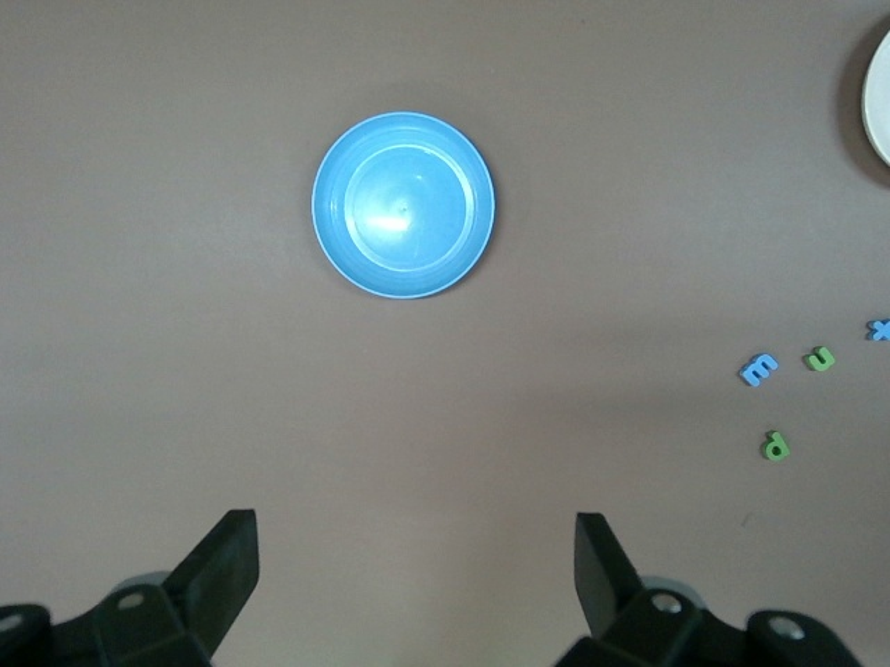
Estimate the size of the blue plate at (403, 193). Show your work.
True size: about 19.8 cm
Opposite edges: (403, 113), (403, 298)
Size in pixels = 298 - 113 = 185 px
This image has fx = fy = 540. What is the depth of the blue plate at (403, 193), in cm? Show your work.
Depth = focal length * true size / size in pixels = 540 * 19.8 / 185 = 57.8 cm
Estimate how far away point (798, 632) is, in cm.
9.3
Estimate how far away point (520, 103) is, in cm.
59.1
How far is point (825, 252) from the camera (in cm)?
60.1
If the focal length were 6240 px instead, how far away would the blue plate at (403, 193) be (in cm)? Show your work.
Depth = focal length * true size / size in pixels = 6240 * 19.8 / 185 = 667.8 cm
